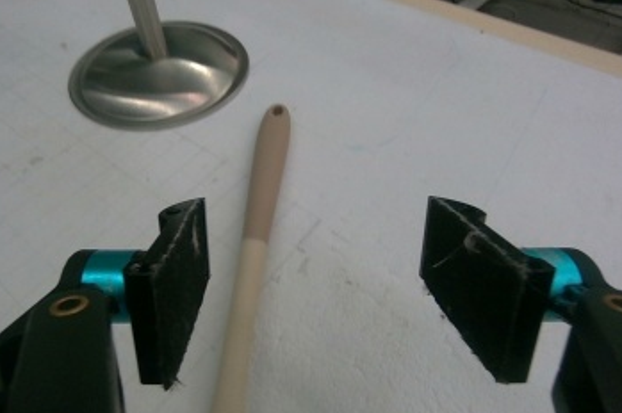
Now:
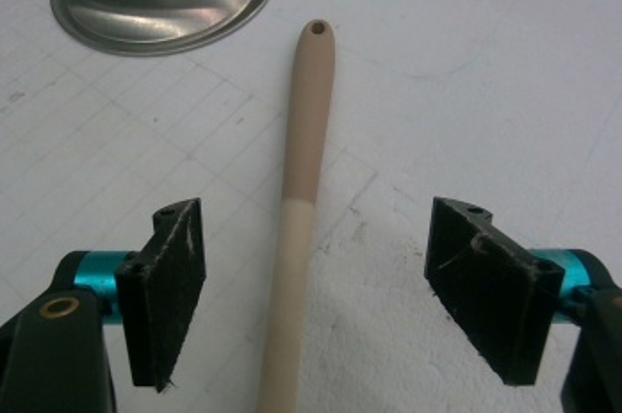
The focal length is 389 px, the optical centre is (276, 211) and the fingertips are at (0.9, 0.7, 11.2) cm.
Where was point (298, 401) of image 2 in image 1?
[249, 396]
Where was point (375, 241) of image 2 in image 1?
[315, 272]
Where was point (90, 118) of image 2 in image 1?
[94, 178]
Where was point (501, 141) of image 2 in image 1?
[417, 196]
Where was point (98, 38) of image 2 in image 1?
[105, 116]
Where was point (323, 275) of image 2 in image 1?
[274, 299]
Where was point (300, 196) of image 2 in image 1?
[256, 237]
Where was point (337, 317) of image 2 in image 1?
[283, 331]
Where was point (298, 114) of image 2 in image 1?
[258, 176]
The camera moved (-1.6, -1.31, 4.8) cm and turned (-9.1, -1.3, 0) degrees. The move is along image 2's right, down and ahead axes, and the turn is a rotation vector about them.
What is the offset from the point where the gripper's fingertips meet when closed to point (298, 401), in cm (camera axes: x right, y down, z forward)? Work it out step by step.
In image 1: (249, 396)
Lens distortion: small
Without the rotation = (249, 396) rotated by (9.1, 1.3, 0) degrees = (259, 325)
Shift in y = 325 - 401 = -76 px
Pixels from centre = 325 - 211 = 114 px
Depth = (focal length * move down - pixels from centre * move ahead) / shift = (389 * (-1.31) - 114 * 4.8) / (-76) = (-509.59 - 547.2) / (-76) = -1056.79 / (-76) = 13.9 cm
Right of the camera = (x - centre x) * depth / focal length = (298 - 276) * 13.9 / 389 = 0.8 cm
Down from the camera = (y - centre y) * depth / focal length = (401 - 211) * 13.9 / 389 = 6.8 cm
From the fingertips = (right, down, depth) - fingertips = (0.8, 6.8, 13.9) - (0.9, 0.7, 11.2) = (-0.1, 6.1, 2.7) cm
Would closing now pinch that exact spot? no
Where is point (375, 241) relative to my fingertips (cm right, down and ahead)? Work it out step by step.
In image 1: (315, 272)
Lens distortion: small
Without the rotation = (315, 272) rotated by (9.1, 1.3, 0) degrees = (323, 210)
Shift in x = 323 - 375 = -52 px
Pixels from centre = 323 - 276 = 47 px
Depth = (focal length * move right - pixels from centre * move ahead) / shift = (389 * (-1.6) - 47 * 4.8) / (-52) = (-622.4 - 225.6) / (-52) = -848 / (-52) = 16.3 cm
Right of the camera = (x - centre x) * depth / focal length = (375 - 276) * 16.3 / 389 = 4.1 cm
Down from the camera = (y - centre y) * depth / focal length = (241 - 211) * 16.3 / 389 = 1.3 cm
From the fingertips = (right, down, depth) - fingertips = (4.1, 1.3, 16.3) - (0.9, 0.7, 11.2) = (3.2, 0.6, 5.1) cm
Would closing now pinch that exact spot? no
